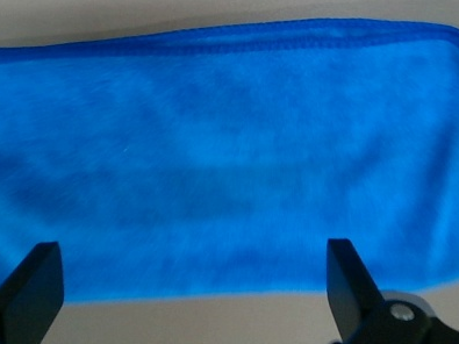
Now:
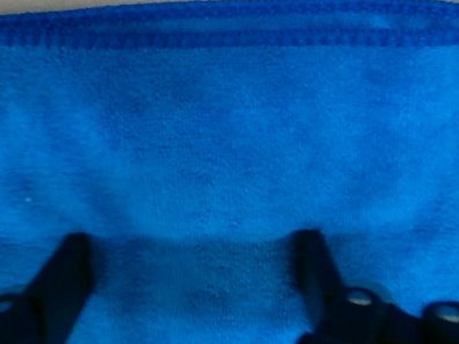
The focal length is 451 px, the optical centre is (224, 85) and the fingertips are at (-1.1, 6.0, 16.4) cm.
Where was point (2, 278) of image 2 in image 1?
[111, 197]
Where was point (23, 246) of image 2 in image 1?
[123, 177]
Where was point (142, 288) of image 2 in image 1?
[199, 198]
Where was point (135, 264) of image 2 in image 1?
[193, 184]
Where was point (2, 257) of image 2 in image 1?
[110, 184]
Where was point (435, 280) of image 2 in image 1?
[378, 186]
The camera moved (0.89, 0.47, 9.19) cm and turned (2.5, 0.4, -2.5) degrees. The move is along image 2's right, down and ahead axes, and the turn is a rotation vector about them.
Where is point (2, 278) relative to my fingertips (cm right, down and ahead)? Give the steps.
In image 1: (111, 197)
Lens distortion: small
Without the rotation = (111, 197) rotated by (-2.5, -0.4, 2.5) degrees = (101, 213)
Disparity in x = 101 − 2 = 99 px
Pixels from centre = 101 − 224 = -123 px
Depth = (focal length × move right − pixels from centre × move ahead) / disparity = (451 × 0.89 − (-123) × 9.19) / 99 = (401.39 − (-1130.37)) / 99 = 1531.76 / 99 = 15.5 cm
Right of the camera = (x − centre x) × depth / focal length = (2 − 224) × 15.5 / 451 = -7.6 cm
Down from the camera = (y − centre y) × depth / focal length = (278 − 85) × 15.5 / 451 = 6.6 cm
From the fingertips = (right, down, depth) − fingertips = (-7.6, 6.6, 15.5) − (-1.1, 6.0, 16.4) = (-6.5, 0.6, -0.9) cm
If I closed now, would that point be between the fingertips? no
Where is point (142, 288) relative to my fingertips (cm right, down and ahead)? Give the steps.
In image 1: (199, 198)
Lens distortion: small
Without the rotation = (199, 198) rotated by (-2.5, -0.4, 2.5) degrees = (190, 218)
Disparity in y = 218 − 288 = -70 px
Pixels from centre = 218 − 85 = 133 px
Depth = (focal length × move down − pixels from centre × move ahead) / disparity = (451 × 0.47 − 133 × 9.19) / (-70) = (211.97 − 1222.27) / (-70) = -1010.3 / (-70) = 14.4 cm
Right of the camera = (x − centre x) × depth / focal length = (142 − 224) × 14.4 / 451 = -2.6 cm
Down from the camera = (y − centre y) × depth / focal length = (288 − 85) × 14.4 / 451 = 6.5 cm
From the fingertips = (right, down, depth) − fingertips = (-2.6, 6.5, 14.4) − (-1.1, 6.0, 16.4) = (-1.5, 0.5, -2.0) cm
If I closed now, would that point be between the fingertips? yes
